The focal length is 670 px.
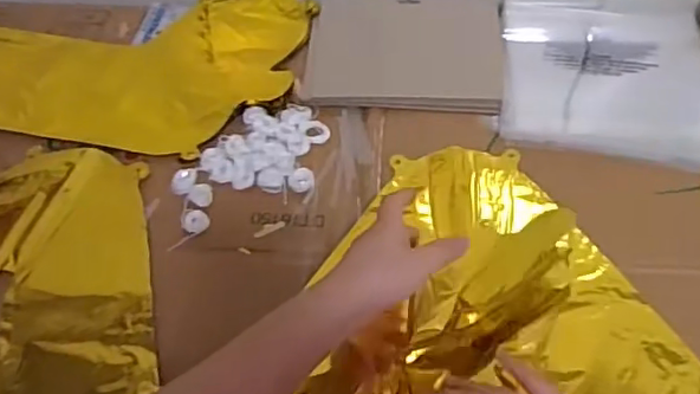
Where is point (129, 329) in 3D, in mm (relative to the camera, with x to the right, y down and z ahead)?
(-167, 101, 522)

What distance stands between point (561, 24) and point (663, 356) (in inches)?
15.91

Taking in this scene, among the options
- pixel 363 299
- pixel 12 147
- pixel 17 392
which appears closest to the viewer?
pixel 363 299

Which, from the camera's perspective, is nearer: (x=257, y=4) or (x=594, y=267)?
(x=594, y=267)

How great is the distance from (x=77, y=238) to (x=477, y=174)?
1.121ft

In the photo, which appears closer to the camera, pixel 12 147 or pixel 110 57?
pixel 12 147

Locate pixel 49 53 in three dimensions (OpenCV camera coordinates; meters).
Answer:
(-0.319, -0.153, 0.726)

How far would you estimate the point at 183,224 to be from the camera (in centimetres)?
57.3

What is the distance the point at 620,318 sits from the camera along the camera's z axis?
1.667 feet

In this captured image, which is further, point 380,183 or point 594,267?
point 380,183

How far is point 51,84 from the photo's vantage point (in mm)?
697

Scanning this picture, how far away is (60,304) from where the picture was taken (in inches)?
20.91

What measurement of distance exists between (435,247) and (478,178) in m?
0.144

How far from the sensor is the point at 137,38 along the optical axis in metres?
0.729

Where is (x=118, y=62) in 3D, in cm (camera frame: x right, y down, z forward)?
(-24.1, -14.2, 71.1)

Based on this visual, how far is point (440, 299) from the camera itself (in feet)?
1.732

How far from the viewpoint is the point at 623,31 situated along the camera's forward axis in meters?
0.730

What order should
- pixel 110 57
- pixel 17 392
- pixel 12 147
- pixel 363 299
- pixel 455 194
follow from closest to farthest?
pixel 363 299 → pixel 17 392 → pixel 455 194 → pixel 12 147 → pixel 110 57

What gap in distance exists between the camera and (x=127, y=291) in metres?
0.540

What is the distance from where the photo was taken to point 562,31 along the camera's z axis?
2.447ft

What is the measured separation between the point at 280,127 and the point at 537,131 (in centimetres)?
36.8

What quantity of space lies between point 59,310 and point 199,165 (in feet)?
0.545

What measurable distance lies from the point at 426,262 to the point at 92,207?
30.1cm
